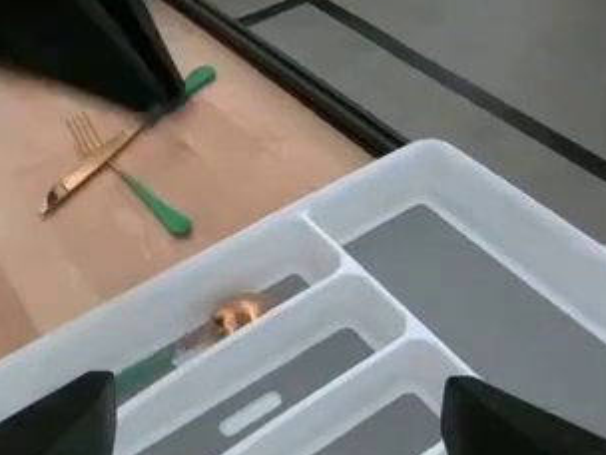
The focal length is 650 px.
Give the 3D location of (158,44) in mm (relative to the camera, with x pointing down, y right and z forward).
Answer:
(-69, -55, 245)

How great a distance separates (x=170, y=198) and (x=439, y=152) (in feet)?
0.68

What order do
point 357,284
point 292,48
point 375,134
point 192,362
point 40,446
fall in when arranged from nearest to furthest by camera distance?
point 40,446 < point 192,362 < point 357,284 < point 375,134 < point 292,48

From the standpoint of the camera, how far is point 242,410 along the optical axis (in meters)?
0.38

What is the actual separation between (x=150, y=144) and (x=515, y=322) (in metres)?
0.33

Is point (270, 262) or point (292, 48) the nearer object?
point (270, 262)

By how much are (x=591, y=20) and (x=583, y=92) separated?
430mm

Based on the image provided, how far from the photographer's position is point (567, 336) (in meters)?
0.42

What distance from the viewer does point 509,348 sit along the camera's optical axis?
415 millimetres

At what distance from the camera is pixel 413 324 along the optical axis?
0.38 m

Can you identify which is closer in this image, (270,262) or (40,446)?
(40,446)

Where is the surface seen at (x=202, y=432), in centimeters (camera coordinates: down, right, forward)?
(12.1, -6.0, 36.9)

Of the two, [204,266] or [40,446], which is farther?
[204,266]

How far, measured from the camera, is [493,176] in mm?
459

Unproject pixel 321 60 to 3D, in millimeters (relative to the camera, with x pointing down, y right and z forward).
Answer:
(-553, 53, 2239)

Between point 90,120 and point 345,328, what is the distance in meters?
0.33

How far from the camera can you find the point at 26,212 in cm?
50.5

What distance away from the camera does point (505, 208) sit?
17.89 inches

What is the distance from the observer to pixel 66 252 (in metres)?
0.47

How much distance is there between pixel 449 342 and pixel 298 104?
0.908 ft

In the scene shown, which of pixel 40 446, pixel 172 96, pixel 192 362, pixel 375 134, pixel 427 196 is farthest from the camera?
pixel 375 134

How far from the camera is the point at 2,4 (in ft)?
0.68

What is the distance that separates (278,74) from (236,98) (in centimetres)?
4.5
